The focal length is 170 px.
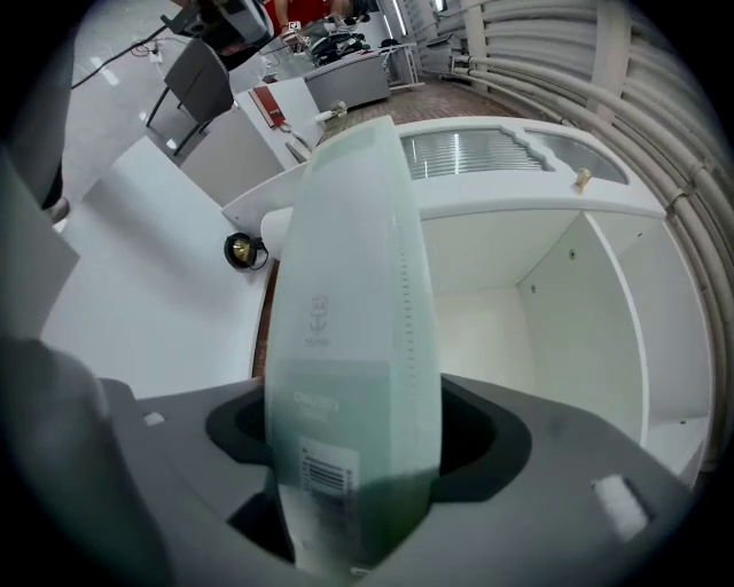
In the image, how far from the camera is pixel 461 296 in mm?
349

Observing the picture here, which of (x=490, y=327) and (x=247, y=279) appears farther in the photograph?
(x=247, y=279)

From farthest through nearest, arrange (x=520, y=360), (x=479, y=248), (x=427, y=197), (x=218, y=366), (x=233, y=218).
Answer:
(x=233, y=218) > (x=218, y=366) > (x=520, y=360) > (x=479, y=248) > (x=427, y=197)

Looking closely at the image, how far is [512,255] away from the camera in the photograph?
8.43 inches

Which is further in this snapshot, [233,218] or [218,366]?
[233,218]

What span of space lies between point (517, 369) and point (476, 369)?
0.284 feet

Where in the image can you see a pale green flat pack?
(350,288)

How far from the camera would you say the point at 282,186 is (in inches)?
16.24

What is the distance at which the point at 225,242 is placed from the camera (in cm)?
48.4

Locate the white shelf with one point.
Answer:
(539, 311)

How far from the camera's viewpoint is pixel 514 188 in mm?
144

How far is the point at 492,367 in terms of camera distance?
276 millimetres

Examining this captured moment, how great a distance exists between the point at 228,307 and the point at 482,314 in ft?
2.307

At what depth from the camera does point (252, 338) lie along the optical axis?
0.498m

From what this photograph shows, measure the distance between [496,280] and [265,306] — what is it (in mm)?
682

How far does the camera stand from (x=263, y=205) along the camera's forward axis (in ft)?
1.530

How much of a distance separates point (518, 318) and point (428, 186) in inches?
12.79

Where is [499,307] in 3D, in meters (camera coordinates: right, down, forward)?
(0.285, 0.038, 0.313)

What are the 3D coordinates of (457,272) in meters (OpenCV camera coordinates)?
(0.151, -0.029, 0.266)
